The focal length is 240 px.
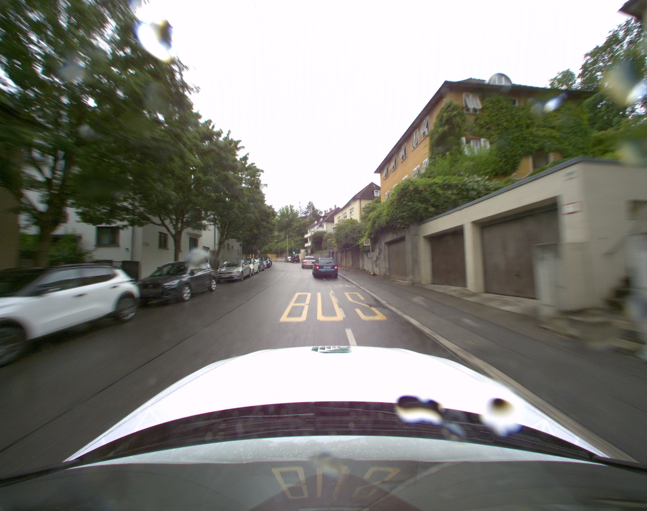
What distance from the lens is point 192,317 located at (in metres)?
6.40

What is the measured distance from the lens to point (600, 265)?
4774 mm

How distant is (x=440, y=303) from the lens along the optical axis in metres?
7.06

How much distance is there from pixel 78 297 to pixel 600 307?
10.5 meters

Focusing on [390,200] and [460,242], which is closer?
[460,242]

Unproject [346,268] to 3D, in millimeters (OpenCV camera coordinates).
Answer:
(2102, 1564, 27355)

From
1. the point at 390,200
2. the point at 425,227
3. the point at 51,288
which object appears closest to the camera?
the point at 51,288

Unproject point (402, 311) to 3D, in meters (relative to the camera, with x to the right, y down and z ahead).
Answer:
(1.98, 1.52, 6.46)

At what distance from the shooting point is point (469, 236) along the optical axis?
26.7 feet

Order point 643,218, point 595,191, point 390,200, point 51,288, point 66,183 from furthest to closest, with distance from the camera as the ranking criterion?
point 390,200
point 66,183
point 643,218
point 595,191
point 51,288

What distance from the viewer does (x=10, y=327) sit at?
12.9 feet

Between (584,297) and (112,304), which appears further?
(112,304)

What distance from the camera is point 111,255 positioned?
15442 millimetres

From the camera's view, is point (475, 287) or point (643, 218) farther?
point (475, 287)

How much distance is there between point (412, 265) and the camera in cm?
1167

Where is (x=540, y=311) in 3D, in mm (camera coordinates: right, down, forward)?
(4199, 1130, 4797)

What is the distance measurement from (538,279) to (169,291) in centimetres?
1052

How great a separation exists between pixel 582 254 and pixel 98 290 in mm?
10376

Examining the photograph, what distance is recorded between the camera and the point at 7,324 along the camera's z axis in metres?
3.99

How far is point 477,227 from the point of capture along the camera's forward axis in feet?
26.3

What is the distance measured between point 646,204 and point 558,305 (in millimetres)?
3404

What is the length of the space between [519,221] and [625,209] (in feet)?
6.00

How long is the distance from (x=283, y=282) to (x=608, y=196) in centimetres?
1257
